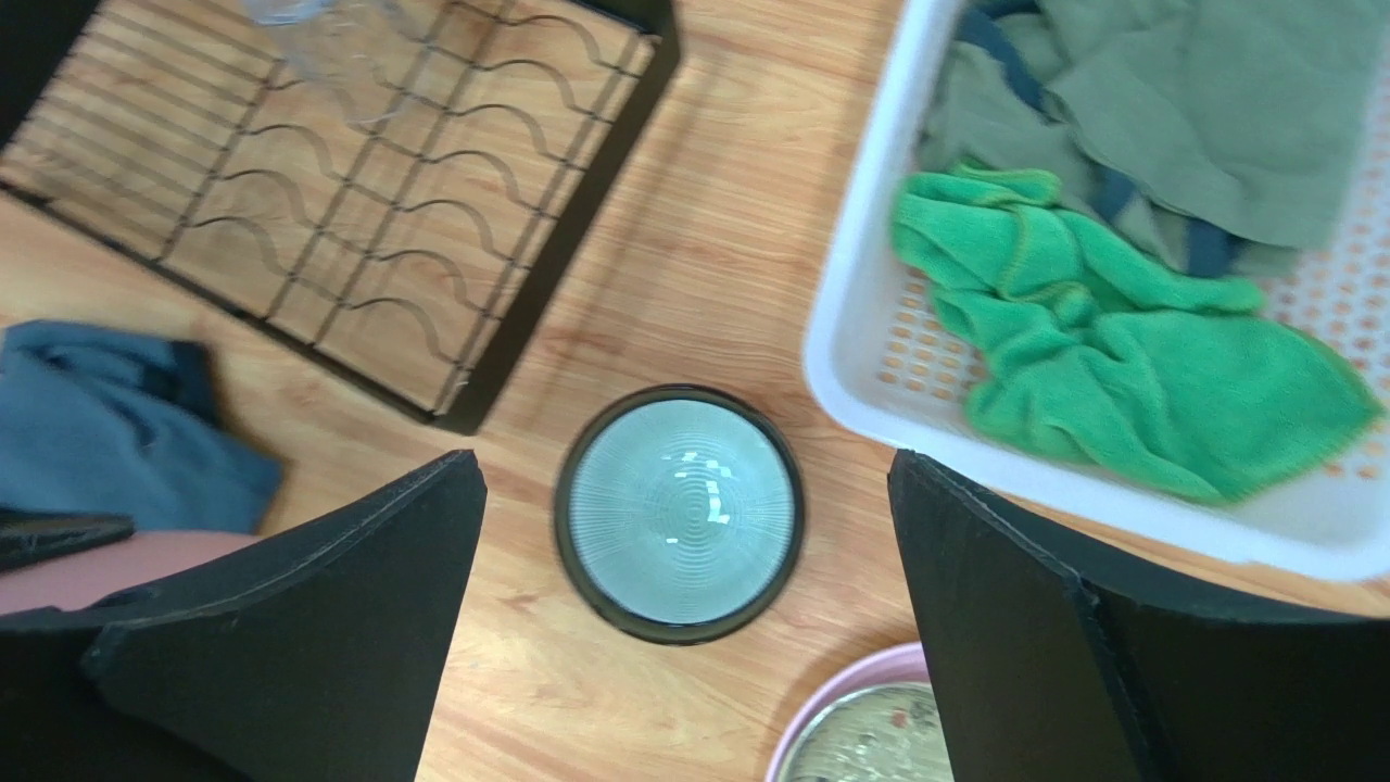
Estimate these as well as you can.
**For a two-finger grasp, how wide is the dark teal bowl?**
12.6 cm.

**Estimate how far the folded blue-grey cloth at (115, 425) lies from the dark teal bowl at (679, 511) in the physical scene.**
34.9 cm.

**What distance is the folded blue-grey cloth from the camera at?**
42.2 cm.

